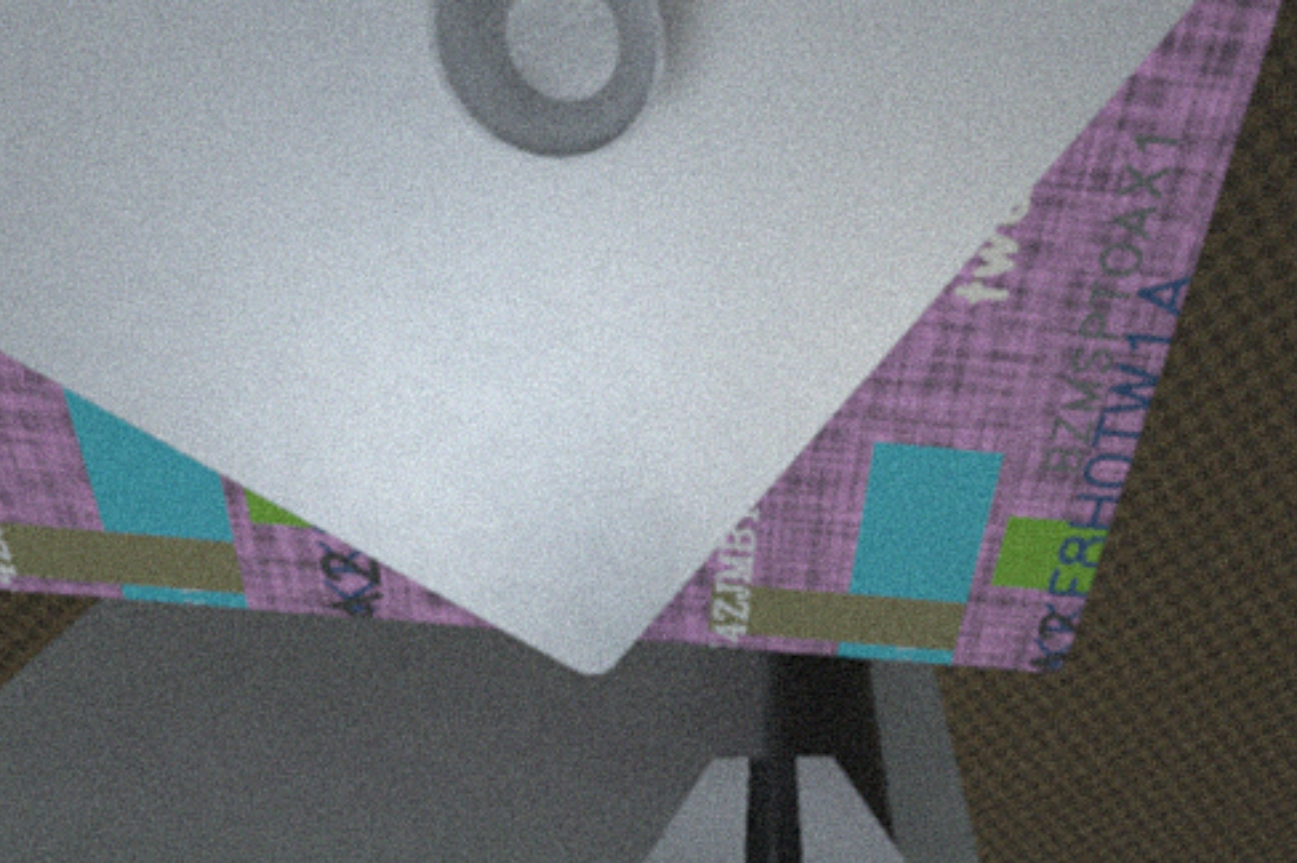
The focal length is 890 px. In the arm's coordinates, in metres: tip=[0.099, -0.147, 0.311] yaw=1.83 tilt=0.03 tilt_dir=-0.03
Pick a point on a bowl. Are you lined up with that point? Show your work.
Bowl: at (549, 73)
Where the gripper would land: (773, 219)
Offset right in the image: about -0.086 m
Offset up in the image: about 0.057 m
Image right, in the arm's axes = (cos(yaw), sin(yaw)) = (cos(1.83), sin(1.83)) = (-0.256, 0.967)
Image up, in the arm's axes = (-sin(yaw), cos(yaw)) = (-0.967, -0.256)
Move = offset right * image right + offset up * image up = -0.086 * (-0.256, 0.967) + 0.057 * (-0.967, -0.256) = (-0.033, -0.098) m
New position = tip + move = (0.099, -0.147) + (-0.033, -0.098) = (0.066, -0.245) m
Length of the move = sqrt((-0.033)^2 + (-0.098)^2) = 0.103 m
Lined up (within 0.02 m)? 0.103 >= 0.02, so no
